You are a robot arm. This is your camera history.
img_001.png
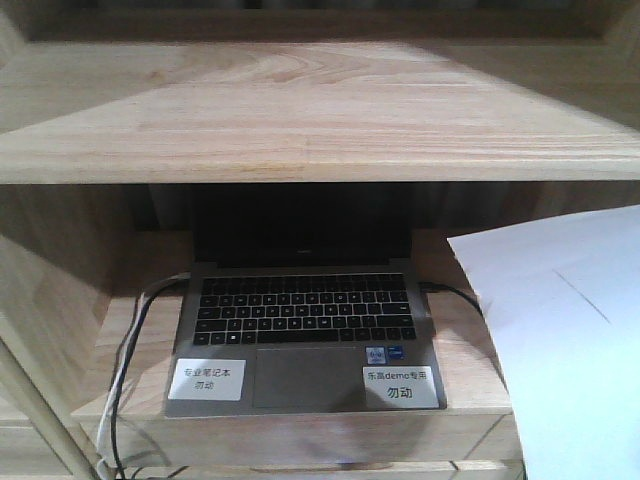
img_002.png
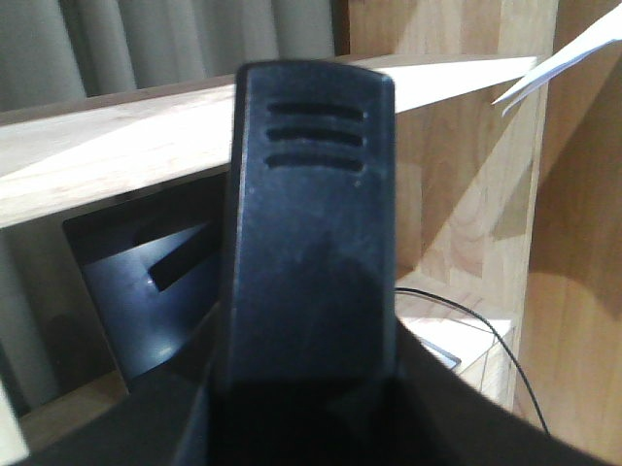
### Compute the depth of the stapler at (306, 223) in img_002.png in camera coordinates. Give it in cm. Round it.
9

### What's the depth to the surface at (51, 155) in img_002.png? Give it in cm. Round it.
26

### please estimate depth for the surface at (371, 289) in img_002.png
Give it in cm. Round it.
9

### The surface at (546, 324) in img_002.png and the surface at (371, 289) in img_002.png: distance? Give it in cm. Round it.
81

